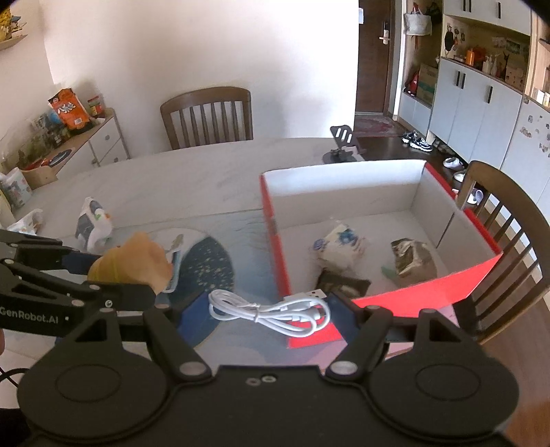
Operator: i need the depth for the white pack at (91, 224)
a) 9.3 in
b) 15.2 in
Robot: b)
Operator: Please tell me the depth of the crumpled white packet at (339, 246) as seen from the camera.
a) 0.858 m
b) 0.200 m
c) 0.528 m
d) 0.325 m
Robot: d)
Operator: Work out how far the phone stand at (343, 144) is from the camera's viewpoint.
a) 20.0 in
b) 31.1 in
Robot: a)
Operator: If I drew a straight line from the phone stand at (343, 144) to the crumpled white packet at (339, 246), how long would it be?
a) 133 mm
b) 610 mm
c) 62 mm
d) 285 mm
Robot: d)
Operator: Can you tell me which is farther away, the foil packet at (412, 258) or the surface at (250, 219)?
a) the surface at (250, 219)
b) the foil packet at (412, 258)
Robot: a)
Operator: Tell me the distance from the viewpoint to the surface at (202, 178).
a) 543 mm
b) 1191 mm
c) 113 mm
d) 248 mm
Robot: a)
